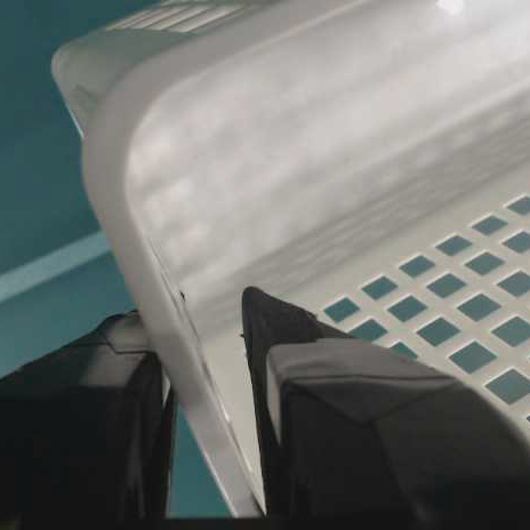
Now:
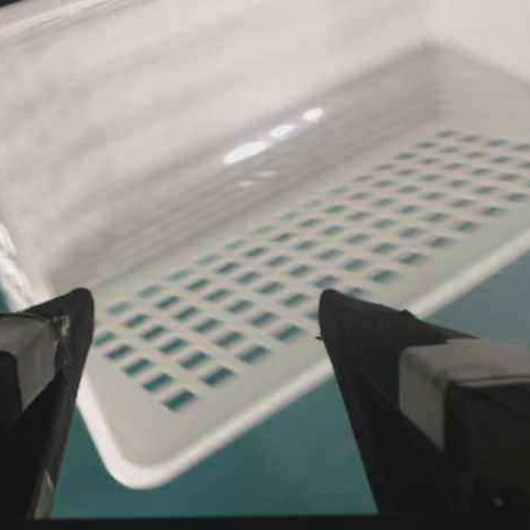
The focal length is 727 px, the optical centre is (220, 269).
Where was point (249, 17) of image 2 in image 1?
out of view
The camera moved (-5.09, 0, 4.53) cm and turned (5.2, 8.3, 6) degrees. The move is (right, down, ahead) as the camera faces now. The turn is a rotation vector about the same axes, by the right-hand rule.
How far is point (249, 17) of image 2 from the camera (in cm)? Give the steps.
Match in image 1: out of view, so can't triangulate
Estimated depth ≈ 33.1 cm
